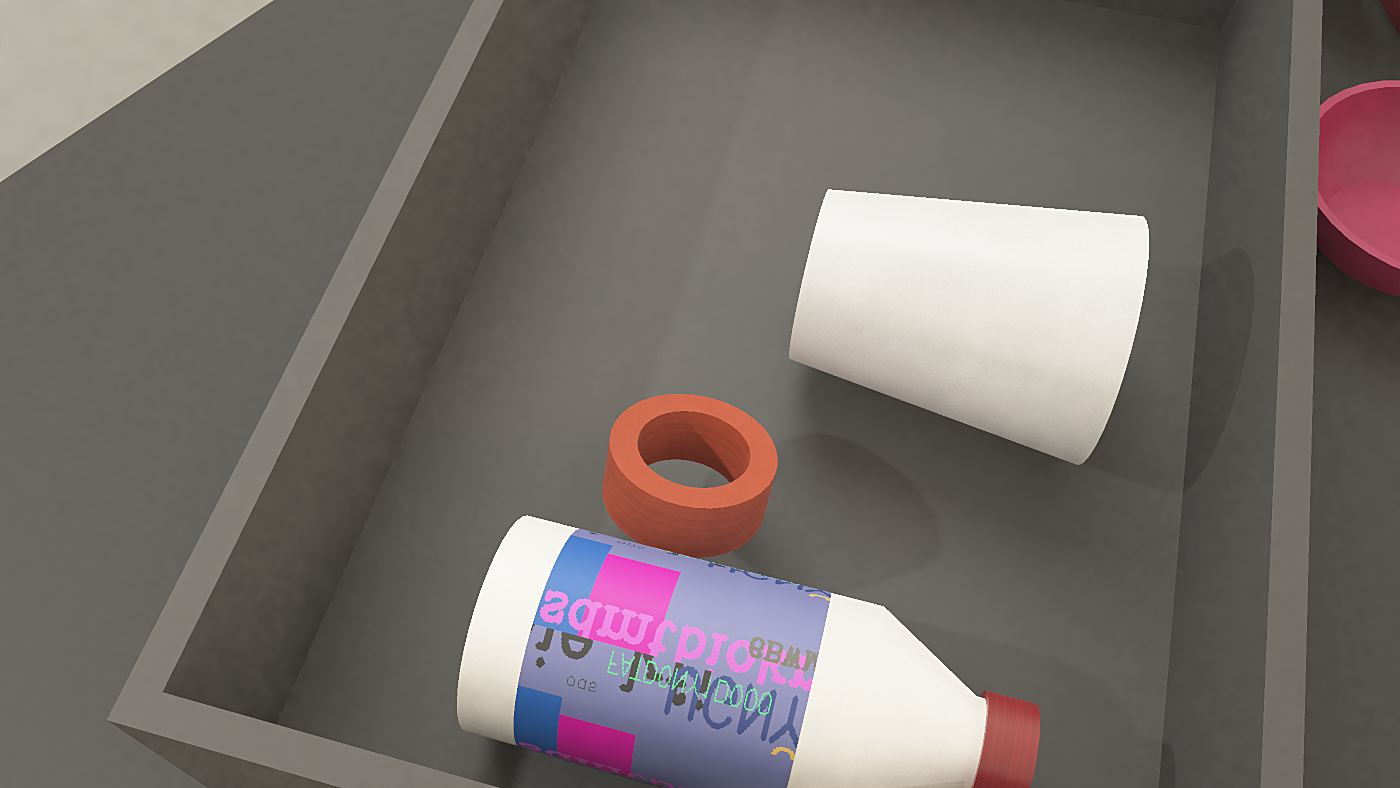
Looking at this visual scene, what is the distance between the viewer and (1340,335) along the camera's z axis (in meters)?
0.422

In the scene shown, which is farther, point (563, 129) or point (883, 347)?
point (563, 129)

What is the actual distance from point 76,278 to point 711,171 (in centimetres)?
22.4

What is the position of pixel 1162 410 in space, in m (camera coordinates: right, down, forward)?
(0.150, 0.005, 0.403)

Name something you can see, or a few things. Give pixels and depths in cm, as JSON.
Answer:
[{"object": "cup", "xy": [977, 311], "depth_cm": 34.4}]

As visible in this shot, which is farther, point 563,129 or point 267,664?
point 563,129

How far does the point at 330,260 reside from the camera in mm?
433

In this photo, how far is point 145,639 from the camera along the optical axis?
36.5cm

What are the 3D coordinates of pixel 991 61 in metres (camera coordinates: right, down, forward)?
(0.113, -0.128, 0.480)

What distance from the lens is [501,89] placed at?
41.0cm

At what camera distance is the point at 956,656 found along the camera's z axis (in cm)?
36.1

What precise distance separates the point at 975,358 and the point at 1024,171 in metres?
0.134

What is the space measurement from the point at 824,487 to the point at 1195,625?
4.46 inches

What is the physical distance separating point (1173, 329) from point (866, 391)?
0.108 metres

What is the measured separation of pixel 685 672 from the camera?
0.982 feet

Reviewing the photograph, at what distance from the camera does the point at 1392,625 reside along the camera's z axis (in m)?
0.370

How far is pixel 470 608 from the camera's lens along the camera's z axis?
0.367 m

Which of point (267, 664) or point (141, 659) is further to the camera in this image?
point (267, 664)
